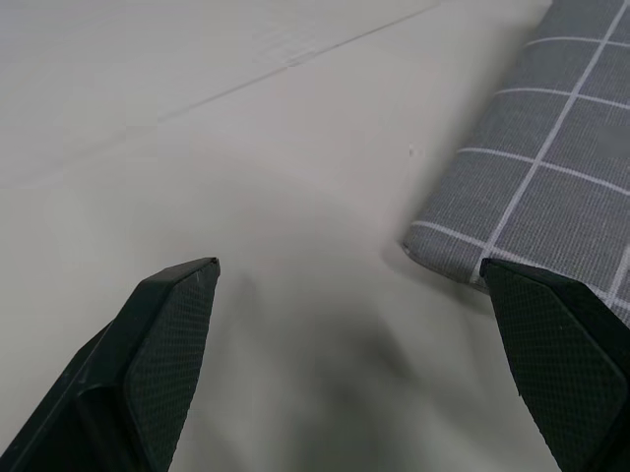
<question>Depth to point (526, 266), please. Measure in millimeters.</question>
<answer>About 92 mm from the camera.</answer>
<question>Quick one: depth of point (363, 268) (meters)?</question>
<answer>It's roughly 0.137 m from the lens.</answer>
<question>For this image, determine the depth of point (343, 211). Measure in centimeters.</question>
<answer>15.5 cm from the camera.</answer>
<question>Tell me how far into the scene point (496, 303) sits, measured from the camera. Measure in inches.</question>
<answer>3.7 in.</answer>
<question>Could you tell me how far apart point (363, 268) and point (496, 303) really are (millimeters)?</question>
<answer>Best guess: 51 mm.</answer>
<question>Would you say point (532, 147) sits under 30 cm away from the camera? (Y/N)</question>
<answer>Y</answer>
